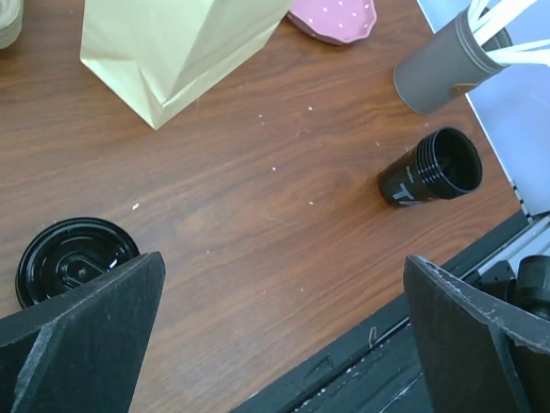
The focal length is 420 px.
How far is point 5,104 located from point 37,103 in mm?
26

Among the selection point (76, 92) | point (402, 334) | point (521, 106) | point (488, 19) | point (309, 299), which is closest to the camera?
point (76, 92)

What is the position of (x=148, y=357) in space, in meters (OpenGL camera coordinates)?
(-0.119, -0.142, -0.404)

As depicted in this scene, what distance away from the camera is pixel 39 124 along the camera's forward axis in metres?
0.418

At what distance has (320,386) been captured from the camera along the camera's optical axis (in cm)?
47.1

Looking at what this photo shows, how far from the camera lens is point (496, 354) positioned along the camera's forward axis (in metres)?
0.077

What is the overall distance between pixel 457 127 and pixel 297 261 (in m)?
0.430

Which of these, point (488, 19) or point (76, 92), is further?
point (488, 19)

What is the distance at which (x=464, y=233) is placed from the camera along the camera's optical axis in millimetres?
651

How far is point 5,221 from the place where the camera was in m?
0.384

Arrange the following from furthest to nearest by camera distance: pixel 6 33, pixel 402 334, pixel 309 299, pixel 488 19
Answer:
1. pixel 488 19
2. pixel 402 334
3. pixel 309 299
4. pixel 6 33

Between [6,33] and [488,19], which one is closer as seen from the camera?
[6,33]

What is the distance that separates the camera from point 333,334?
0.497m

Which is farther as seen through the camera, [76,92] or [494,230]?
[494,230]

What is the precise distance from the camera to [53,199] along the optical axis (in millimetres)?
405

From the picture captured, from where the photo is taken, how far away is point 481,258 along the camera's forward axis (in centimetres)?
65.5

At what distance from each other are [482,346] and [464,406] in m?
0.019

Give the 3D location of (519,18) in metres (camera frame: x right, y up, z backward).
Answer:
(0.443, 0.340, -0.702)

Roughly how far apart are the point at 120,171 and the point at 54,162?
60 mm

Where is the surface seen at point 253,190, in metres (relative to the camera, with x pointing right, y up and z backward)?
(-0.025, 0.020, -0.503)

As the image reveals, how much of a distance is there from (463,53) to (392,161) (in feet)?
0.600

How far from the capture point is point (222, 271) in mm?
458

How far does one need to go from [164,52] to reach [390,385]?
0.452 meters
